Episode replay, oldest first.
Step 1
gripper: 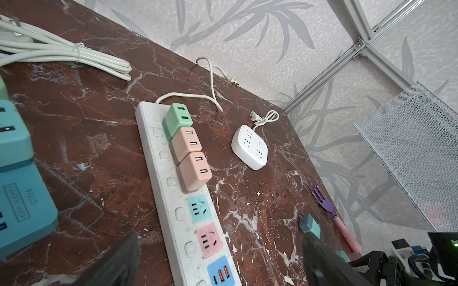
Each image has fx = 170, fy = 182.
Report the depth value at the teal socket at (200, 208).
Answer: 25.8 centimeters.
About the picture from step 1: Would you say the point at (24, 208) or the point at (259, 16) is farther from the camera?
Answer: The point at (259, 16).
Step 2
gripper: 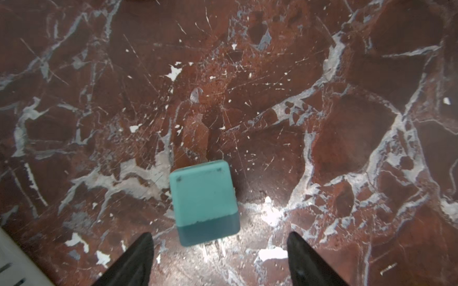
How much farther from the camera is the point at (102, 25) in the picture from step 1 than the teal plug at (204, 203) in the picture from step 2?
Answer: 26.1 centimeters.
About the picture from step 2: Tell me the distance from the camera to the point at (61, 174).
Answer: 12.3 centimeters.
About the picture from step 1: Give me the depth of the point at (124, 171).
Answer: 24.3 centimeters.
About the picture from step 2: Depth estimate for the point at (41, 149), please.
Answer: 12.1 centimeters.
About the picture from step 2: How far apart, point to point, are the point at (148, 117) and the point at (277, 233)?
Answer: 13.6 centimeters.
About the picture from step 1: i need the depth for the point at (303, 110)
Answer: 86.2 centimeters.
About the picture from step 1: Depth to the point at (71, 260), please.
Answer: 16.8 centimeters.
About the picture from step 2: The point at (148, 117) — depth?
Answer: 13.2 centimeters.
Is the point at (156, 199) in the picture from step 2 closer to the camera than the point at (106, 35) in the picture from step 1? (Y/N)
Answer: Y.
